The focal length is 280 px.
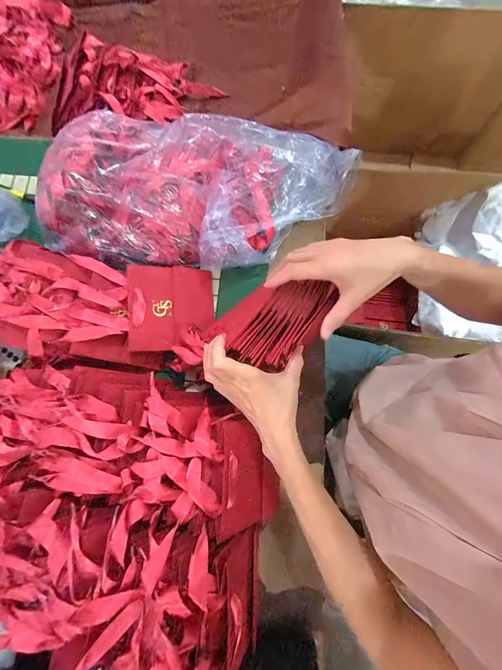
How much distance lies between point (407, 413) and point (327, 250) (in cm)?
20.6

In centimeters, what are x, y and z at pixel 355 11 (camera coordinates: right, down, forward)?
(27.4, -84.7, 72.3)

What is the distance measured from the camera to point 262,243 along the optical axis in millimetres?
488

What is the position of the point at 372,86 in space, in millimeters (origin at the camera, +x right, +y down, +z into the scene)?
(444, -910, 1010)

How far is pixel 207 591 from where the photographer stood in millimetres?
300

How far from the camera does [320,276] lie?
318mm

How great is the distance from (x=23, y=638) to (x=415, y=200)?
3.352 ft

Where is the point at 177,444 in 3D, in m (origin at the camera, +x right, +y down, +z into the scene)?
(-0.090, 0.135, 0.340)

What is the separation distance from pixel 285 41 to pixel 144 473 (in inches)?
45.29

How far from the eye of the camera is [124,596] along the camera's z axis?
0.30 metres

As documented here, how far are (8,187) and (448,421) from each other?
0.79 metres

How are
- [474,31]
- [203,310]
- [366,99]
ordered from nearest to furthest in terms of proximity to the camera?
[203,310]
[474,31]
[366,99]

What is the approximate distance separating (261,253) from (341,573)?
45.0cm

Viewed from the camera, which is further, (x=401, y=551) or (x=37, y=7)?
(x=37, y=7)

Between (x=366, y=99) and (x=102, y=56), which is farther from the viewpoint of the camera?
(x=366, y=99)

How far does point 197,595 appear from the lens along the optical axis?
294 mm

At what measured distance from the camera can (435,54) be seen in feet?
2.81

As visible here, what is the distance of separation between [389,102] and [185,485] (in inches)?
56.17

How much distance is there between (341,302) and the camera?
1.057ft

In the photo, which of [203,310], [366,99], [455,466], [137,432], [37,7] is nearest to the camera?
[455,466]

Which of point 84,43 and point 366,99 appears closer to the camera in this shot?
point 84,43

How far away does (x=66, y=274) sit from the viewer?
0.42 metres

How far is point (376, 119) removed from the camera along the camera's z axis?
1135 mm
